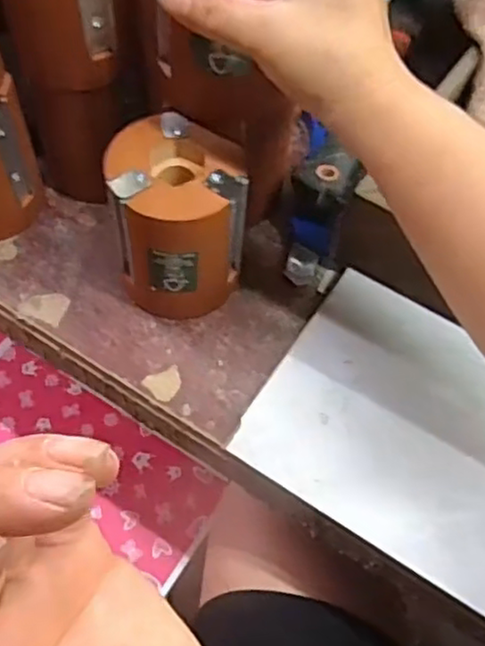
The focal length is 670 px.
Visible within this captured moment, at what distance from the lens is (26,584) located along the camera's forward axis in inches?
6.22

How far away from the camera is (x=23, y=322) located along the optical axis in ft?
1.43

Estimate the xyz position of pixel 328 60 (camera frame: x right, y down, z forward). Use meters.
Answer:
(0.036, -0.113, 0.304)

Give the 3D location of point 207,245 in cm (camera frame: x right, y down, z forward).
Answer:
(-2.1, -4.3, 38.3)

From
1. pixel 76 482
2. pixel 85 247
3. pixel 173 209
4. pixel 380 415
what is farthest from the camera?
pixel 85 247

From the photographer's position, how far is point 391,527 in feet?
1.20

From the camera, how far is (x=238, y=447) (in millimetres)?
378

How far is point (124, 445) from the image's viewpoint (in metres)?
0.63

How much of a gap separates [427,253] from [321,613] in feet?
0.94

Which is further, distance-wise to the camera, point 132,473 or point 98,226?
point 132,473

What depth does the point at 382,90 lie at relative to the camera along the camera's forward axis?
29.8 cm

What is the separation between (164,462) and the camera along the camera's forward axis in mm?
626

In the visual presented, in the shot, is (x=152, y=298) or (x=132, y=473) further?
(x=132, y=473)

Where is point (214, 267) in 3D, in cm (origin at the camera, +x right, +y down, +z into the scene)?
(-1.7, -3.2, 39.9)

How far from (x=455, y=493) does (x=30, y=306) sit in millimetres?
281

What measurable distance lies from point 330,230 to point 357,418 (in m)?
0.14

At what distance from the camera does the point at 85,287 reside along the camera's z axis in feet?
1.47

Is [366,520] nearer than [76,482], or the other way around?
[76,482]

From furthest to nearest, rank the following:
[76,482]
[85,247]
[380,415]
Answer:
[85,247], [380,415], [76,482]

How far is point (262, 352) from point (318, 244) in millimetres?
87

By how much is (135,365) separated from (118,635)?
25.1 centimetres

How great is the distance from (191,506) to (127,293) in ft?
0.82

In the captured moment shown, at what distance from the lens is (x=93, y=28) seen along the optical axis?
374mm
